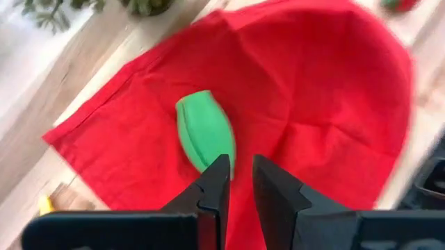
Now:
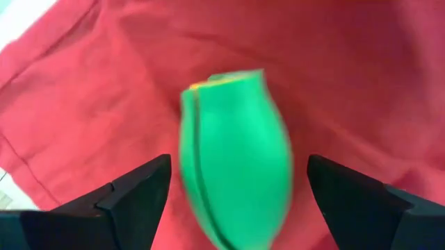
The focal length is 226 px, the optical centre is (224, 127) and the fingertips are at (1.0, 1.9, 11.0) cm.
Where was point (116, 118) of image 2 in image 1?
[142, 129]
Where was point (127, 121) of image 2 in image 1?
[148, 129]
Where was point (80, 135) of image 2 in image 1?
[122, 142]
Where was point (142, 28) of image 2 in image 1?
[153, 83]
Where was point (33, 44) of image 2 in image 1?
[98, 99]
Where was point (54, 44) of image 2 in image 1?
[109, 97]
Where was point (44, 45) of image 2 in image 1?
[103, 99]
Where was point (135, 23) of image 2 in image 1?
[149, 82]
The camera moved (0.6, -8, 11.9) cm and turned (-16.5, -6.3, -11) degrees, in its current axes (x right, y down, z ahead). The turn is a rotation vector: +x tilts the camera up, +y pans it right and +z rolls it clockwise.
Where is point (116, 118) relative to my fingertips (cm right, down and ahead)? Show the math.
In image 1: (142, 129)
Lens distortion: small
With the camera's turn undone = (142, 129) rotated by (16.5, 6.3, 11) degrees = (173, 50)
Parallax in y = 50 - 118 = -68 px
Pixels from centre = 50 - 127 = -77 px
Depth = (focal length · move down - pixels from centre · move ahead) / parallax = (226 · (-8) - (-77) · 11.9) / (-68) = (-1808 - (-916.3)) / (-68) = -891.7 / (-68) = 13.1 cm
Right of the camera = (x - centre x) · depth / focal length = (116 - 224) · 13.1 / 226 = -6.3 cm
Down from the camera = (y - centre y) · depth / focal length = (118 - 127) · 13.1 / 226 = -0.5 cm
Offset = (right, down, depth) - fingertips = (-6.3, -0.5, 13.1) - (1.0, 1.9, 11.0) = (-7.3, -2.4, 2.1) cm
If I closed now, would that point be between the fingertips? no
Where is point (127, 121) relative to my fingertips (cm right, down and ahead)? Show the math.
In image 1: (148, 129)
Lens distortion: small
With the camera's turn undone = (148, 129) rotated by (16.5, 6.3, 11) degrees = (179, 51)
Parallax in y = 51 - 121 = -70 px
Pixels from centre = 51 - 127 = -76 px
Depth = (focal length · move down - pixels from centre · move ahead) / parallax = (226 · (-8) - (-76) · 11.9) / (-70) = (-1808 - (-904.4)) / (-70) = -903.6 / (-70) = 12.9 cm
Right of the camera = (x - centre x) · depth / focal length = (127 - 224) · 12.9 / 226 = -5.5 cm
Down from the camera = (y - centre y) · depth / focal length = (121 - 127) · 12.9 / 226 = -0.3 cm
Offset = (right, down, depth) - fingertips = (-5.5, -0.3, 12.9) - (1.0, 1.9, 11.0) = (-6.5, -2.2, 1.9) cm
If I closed now, would that point be between the fingertips? no
